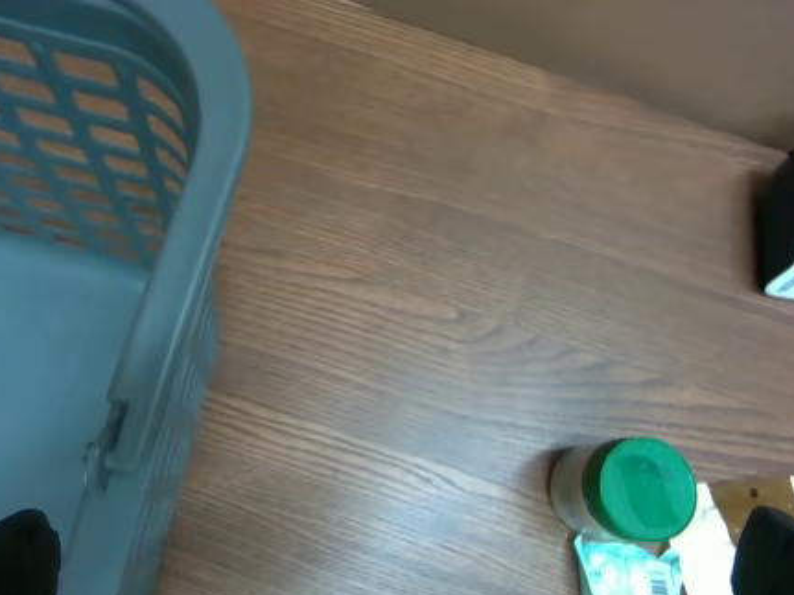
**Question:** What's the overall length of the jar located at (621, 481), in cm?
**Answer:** The object referred to as the jar located at (621, 481) is roughly 9.8 cm long.

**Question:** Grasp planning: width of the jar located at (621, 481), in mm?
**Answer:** In reality, the jar located at (621, 481) is 60 mm wide.

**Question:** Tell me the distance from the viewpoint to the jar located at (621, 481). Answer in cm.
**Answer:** Measured from the camera, the jar located at (621, 481) is 37.6 cm away.

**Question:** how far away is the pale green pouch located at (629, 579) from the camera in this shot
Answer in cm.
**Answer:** The z-distance from the camera to the pale green pouch located at (629, 579) is 42.0 cm.

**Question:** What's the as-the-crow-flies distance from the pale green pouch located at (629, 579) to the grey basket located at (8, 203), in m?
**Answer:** From the pale green pouch located at (629, 579) to the grey basket located at (8, 203) it is 0.489 m.

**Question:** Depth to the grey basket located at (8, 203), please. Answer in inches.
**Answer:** From the viewpoint of this photo, the grey basket located at (8, 203) is 15.0 in away.

